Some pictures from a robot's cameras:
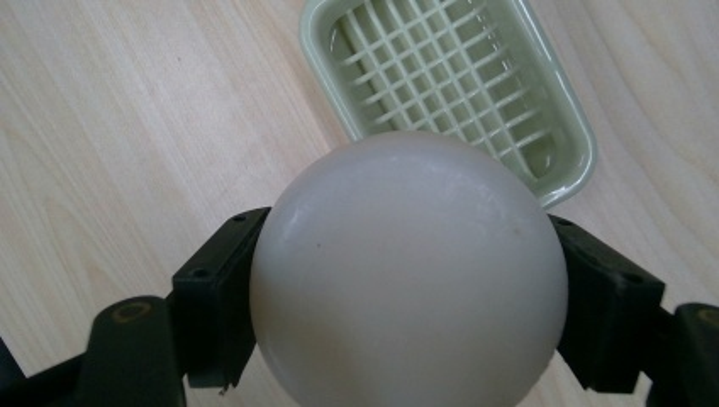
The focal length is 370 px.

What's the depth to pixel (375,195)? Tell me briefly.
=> Depth: 7.1 cm.
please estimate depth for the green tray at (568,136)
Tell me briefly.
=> Approximately 14.9 cm.
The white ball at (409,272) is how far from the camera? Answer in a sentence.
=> The depth is 7.0 cm.
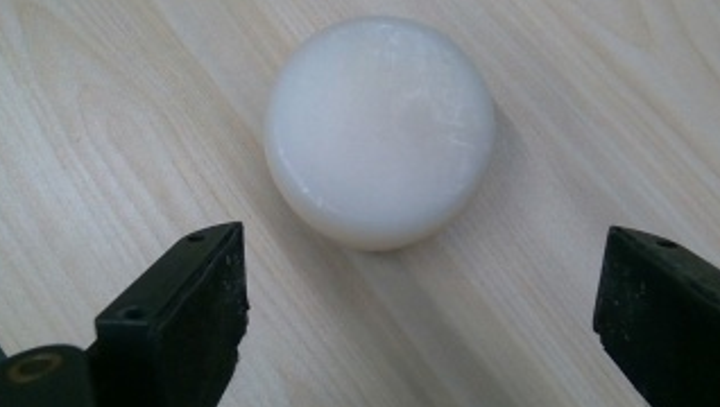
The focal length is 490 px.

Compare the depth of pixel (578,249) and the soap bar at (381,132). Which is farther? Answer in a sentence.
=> Pixel (578,249) is more distant.
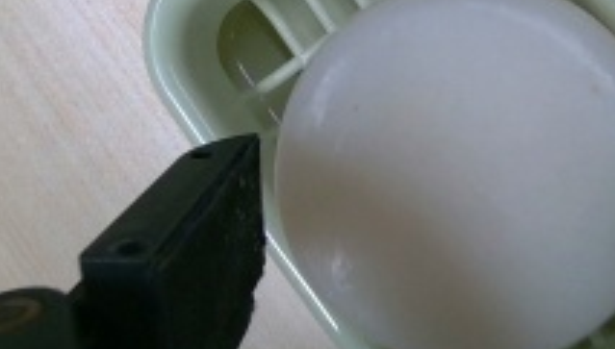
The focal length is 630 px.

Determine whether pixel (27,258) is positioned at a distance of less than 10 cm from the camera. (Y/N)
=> N.
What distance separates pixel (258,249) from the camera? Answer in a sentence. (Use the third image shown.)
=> It's about 9.7 cm away.
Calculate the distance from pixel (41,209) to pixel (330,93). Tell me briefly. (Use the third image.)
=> Roughly 10.7 cm in a straight line.
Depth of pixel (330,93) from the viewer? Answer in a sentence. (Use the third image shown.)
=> It's about 9.9 cm away.
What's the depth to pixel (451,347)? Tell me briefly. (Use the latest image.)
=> Depth: 10.2 cm.
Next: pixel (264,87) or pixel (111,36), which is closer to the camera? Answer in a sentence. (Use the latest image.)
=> The closer one is pixel (264,87).
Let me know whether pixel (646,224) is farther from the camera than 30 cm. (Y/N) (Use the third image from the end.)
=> N.
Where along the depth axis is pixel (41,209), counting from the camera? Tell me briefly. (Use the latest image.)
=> Maybe 17.7 cm.
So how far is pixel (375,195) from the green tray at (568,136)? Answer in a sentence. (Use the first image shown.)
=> It comes to 11.6 cm.
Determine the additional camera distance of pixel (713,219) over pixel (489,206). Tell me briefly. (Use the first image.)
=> 10.3 cm.
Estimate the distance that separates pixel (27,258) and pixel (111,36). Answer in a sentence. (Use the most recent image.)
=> It's about 6.3 cm.
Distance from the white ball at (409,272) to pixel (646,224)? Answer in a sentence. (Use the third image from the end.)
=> I'd say 16.9 cm.
